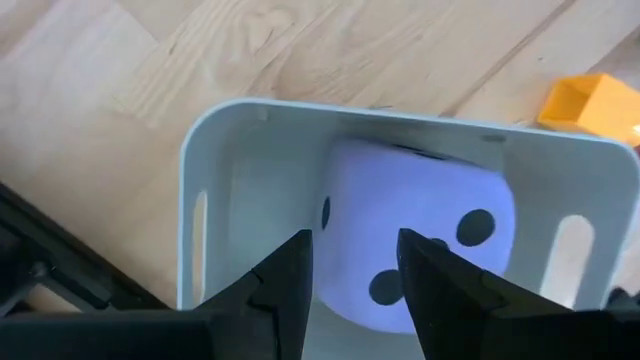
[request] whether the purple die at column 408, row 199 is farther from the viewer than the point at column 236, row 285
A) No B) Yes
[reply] B
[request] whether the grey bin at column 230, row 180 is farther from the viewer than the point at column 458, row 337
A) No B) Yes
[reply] B
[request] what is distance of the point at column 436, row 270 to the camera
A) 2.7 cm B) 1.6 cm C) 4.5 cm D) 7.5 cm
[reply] D
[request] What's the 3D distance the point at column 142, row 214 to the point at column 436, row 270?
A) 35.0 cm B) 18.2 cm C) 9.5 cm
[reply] B
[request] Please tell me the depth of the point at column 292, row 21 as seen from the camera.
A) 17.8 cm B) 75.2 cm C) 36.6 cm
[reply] A
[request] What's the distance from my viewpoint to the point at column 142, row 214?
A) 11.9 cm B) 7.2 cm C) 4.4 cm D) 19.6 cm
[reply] D
